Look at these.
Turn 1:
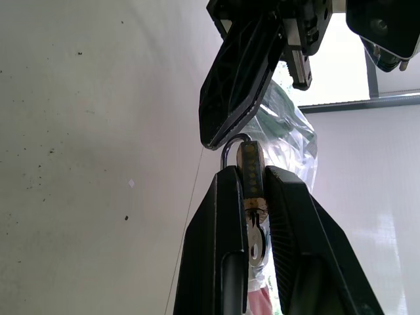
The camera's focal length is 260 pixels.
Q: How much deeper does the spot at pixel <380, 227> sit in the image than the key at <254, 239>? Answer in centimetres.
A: 64.3 centimetres farther.
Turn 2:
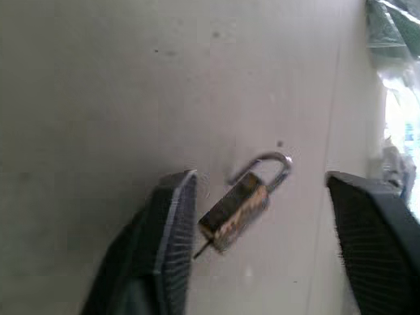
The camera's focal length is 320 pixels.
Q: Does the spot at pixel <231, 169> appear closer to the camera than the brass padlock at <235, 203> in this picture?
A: nope
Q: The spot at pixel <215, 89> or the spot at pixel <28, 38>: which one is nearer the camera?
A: It looks like the spot at pixel <28, 38> is nearer.
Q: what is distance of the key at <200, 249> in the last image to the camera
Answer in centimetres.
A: Depth: 11.7 centimetres.
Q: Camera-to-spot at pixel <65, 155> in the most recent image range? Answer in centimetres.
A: Estimated at 7.7 centimetres.
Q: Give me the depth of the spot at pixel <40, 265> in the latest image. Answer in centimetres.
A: Somewhere near 7.0 centimetres.
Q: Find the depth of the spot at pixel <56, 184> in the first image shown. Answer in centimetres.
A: The spot at pixel <56, 184> in the first image shown sits about 14.3 centimetres away.
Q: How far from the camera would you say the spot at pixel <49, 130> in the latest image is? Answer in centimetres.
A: Approximately 7.4 centimetres.
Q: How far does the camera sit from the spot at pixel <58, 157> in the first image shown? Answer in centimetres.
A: Looks like 14.5 centimetres.
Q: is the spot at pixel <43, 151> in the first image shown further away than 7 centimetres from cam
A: yep
